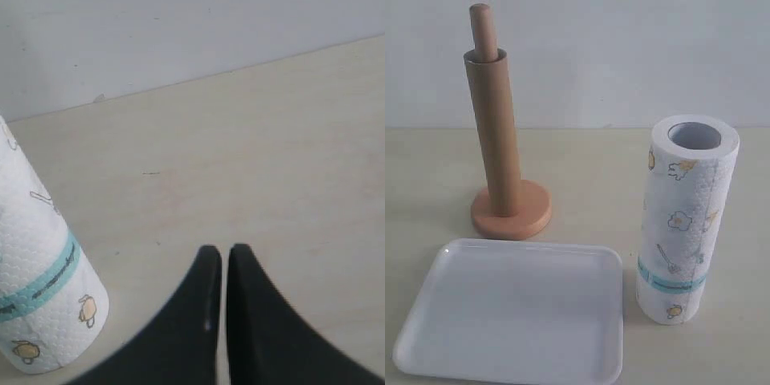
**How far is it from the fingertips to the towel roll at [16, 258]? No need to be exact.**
roughly 0.19m

